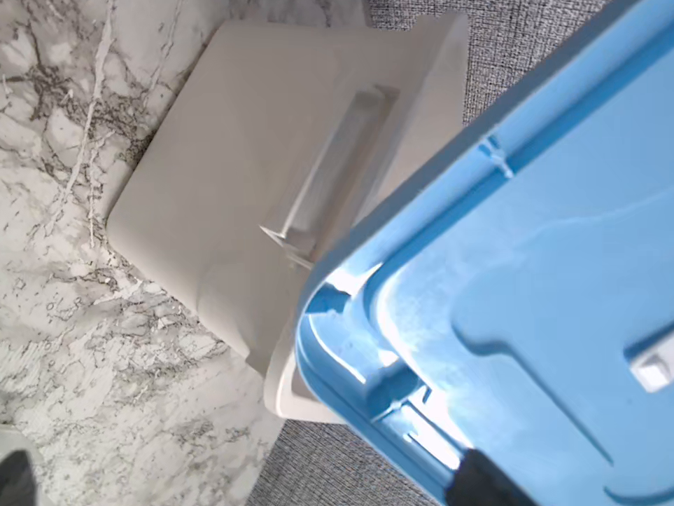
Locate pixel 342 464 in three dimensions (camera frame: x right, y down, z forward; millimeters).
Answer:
(-1, 362, 923)

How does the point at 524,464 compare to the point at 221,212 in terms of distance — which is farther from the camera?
the point at 221,212

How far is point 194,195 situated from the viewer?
0.282 metres

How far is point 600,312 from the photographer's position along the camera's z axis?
0.186 metres

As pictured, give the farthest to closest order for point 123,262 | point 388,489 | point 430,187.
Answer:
1. point 388,489
2. point 123,262
3. point 430,187

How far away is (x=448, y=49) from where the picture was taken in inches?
10.33

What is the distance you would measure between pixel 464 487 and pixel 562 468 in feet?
0.494

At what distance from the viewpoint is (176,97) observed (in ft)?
1.062

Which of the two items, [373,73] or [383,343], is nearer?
[383,343]

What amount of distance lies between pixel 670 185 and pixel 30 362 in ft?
1.130

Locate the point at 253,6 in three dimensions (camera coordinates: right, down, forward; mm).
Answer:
(-68, -189, 366)

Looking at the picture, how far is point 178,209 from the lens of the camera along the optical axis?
28.3 centimetres

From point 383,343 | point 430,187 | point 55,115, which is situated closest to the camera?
point 430,187

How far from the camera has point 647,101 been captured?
14.7 cm

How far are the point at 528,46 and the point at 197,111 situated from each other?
0.444 metres

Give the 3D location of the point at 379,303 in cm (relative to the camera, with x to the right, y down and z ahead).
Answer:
(1.3, 1.5, 16.5)

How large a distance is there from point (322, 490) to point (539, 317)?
0.833 meters

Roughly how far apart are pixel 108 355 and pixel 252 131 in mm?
220

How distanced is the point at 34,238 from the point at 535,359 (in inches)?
10.45

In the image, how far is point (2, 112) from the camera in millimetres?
211

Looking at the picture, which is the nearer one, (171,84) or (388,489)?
(171,84)

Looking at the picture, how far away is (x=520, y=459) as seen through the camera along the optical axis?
219 mm

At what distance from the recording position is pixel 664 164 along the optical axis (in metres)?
0.159
